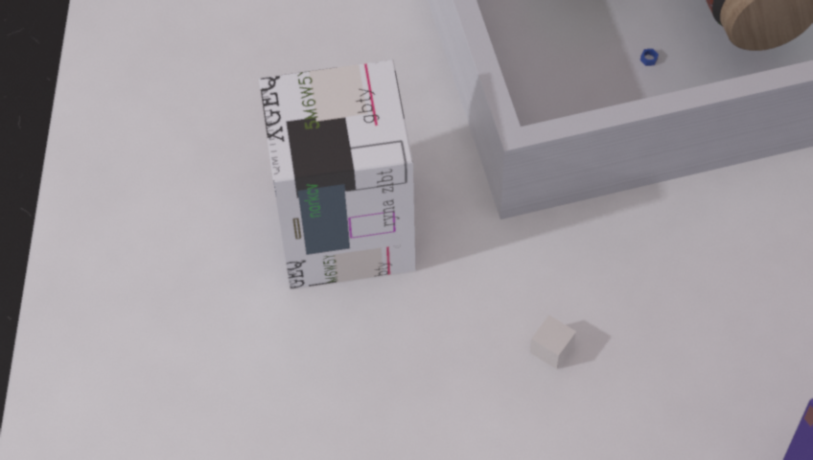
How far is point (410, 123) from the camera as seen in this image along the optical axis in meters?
1.060

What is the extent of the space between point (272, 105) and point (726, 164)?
28.4 cm

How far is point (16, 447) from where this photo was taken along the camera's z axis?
37.81 inches

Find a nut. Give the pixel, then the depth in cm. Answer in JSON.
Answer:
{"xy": [649, 53], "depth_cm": 107.6}

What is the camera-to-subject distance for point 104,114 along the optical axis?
1.066 m

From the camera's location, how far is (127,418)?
96.8cm

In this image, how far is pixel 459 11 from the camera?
100.8cm

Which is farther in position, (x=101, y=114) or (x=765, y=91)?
(x=101, y=114)

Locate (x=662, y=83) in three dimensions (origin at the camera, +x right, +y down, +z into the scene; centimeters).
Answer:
(15.5, -8.8, 106.8)

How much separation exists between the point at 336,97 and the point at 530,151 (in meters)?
0.116

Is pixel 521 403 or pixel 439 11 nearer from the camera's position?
pixel 521 403

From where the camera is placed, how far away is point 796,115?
1010mm

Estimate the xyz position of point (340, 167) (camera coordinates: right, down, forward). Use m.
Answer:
(-0.034, -0.032, 0.905)

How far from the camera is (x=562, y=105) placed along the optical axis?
106.1 centimetres

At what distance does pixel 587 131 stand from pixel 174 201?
24.8 centimetres

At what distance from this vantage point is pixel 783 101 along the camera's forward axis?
99.2cm

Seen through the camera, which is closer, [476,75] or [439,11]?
[476,75]

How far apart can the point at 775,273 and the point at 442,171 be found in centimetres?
20.2
